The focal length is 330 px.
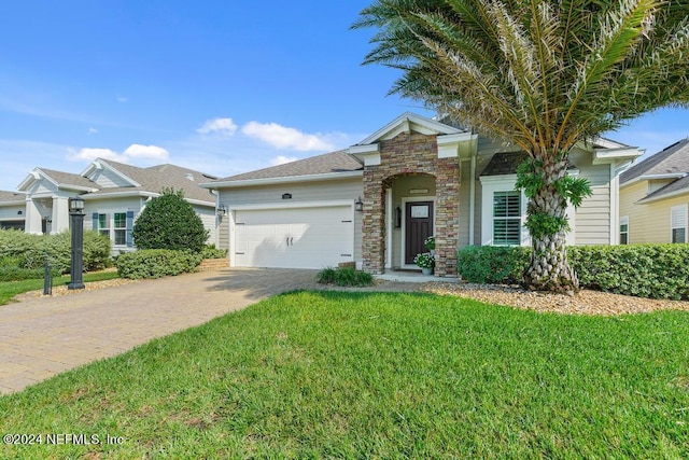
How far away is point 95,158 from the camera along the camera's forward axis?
16672 mm

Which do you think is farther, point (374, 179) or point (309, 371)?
point (374, 179)

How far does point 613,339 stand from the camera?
3828mm

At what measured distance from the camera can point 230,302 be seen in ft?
22.0

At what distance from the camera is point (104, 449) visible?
7.45 ft

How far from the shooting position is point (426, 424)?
2.35 metres

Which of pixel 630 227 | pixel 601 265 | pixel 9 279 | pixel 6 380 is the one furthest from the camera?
pixel 630 227

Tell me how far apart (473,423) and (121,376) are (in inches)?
131

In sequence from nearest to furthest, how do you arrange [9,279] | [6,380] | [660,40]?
[6,380], [660,40], [9,279]

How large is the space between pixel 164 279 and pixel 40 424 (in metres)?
8.50

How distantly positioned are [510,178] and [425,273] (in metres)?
3.57

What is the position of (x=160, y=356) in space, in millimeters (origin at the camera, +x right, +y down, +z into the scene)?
(-2141, 1469, 3807)

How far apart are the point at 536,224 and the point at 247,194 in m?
10.5

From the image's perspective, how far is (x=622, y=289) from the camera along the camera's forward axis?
668 cm

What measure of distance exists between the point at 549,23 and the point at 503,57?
2.91ft

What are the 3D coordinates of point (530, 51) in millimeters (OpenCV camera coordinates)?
(3005, -2892, 5281)

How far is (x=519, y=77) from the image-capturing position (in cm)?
559

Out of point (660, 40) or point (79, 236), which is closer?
point (660, 40)

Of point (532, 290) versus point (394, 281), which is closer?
point (532, 290)

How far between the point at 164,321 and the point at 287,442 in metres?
4.10

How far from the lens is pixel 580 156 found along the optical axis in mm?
9281

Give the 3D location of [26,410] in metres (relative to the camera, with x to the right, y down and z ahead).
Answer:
(-2.68, 1.53, 2.75)

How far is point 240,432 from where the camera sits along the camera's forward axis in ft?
7.95
